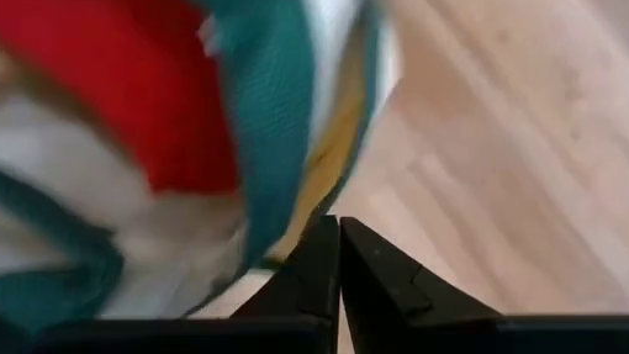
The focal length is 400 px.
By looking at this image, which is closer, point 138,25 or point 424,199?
point 138,25

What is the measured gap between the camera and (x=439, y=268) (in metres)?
0.222

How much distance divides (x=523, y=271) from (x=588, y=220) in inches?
1.59

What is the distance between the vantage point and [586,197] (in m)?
0.189

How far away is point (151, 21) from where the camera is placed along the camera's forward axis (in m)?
0.122

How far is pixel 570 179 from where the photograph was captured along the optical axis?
189 mm

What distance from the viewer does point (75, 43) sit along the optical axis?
0.123 meters

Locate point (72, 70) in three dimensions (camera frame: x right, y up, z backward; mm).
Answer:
(-78, 34, -125)

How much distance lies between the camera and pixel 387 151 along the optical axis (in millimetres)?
208

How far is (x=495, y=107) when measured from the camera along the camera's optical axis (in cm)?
18.7

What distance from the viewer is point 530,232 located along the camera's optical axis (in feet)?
0.662

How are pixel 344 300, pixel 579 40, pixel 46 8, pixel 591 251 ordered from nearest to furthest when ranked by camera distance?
pixel 344 300
pixel 46 8
pixel 579 40
pixel 591 251

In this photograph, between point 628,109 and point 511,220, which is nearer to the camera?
point 628,109

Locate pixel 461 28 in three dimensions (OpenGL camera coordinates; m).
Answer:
(0.067, 0.067, -0.180)

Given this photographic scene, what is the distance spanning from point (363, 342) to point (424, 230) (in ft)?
0.474

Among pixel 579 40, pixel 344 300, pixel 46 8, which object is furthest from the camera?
pixel 579 40

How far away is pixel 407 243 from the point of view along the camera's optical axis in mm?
222

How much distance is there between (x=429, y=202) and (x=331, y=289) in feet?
0.510

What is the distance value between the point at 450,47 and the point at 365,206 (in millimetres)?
92

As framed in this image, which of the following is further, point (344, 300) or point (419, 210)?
point (419, 210)

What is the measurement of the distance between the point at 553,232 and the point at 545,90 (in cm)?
7.0

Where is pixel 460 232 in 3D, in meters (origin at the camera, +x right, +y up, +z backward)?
(0.076, -0.029, -0.212)
